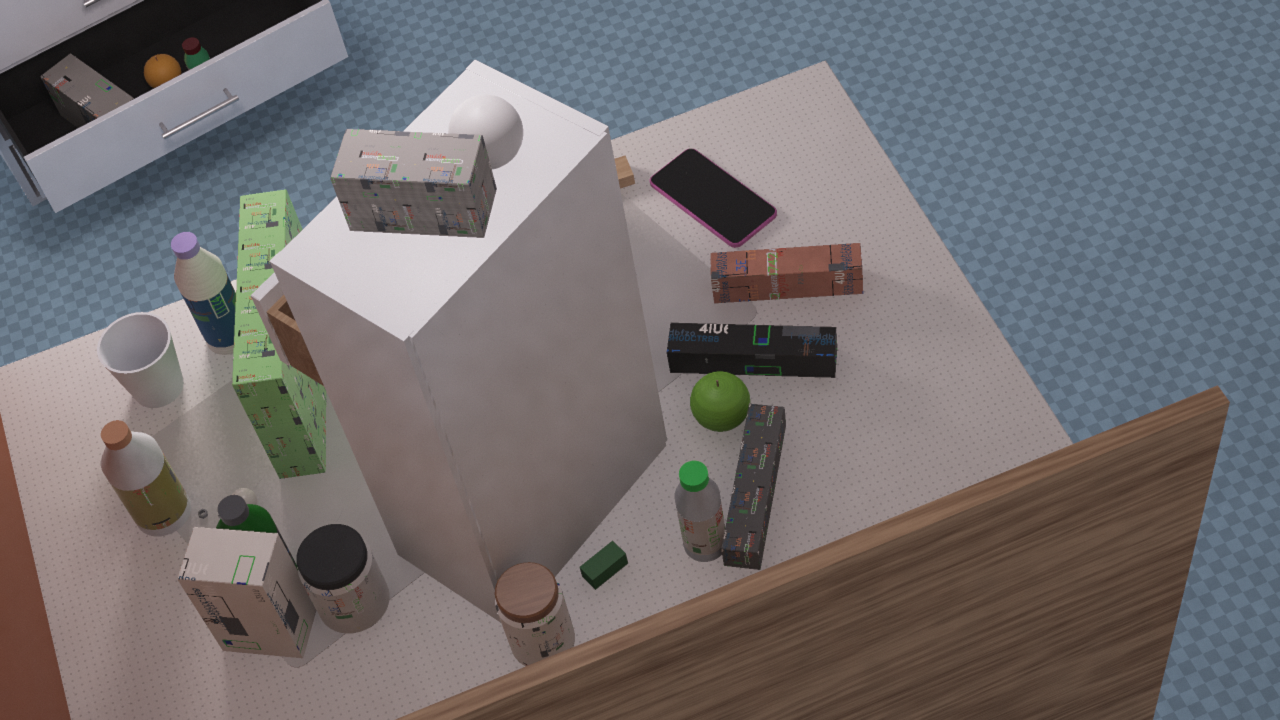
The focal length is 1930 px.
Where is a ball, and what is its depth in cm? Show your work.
Location: (490, 125)
Edges: (461, 103), (517, 150)
Apparent size = sqrt((517 - 461)^2 + (150 - 103)^2) = 73 px
Actual size: about 6.3 cm
Distance from the camera = focal length * actual size / apparent size = 1930 * 6.3 / 73 = 166.6 cm
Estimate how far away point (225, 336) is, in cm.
228.0
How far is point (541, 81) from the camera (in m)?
3.606
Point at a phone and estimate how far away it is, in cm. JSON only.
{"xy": [713, 197], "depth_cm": 235.2}
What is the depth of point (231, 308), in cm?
225.7
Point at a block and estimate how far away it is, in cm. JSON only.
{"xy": [604, 565], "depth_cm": 205.6}
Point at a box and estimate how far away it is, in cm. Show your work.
Location: (414, 183)
Edges: (331, 179), (495, 186)
Apparent size = sqrt((495 - 331)^2 + (186 - 179)^2) = 164 px
Actual size: about 14.2 cm
Distance from the camera = focal length * actual size / apparent size = 1930 * 14.2 / 164 = 167.1 cm
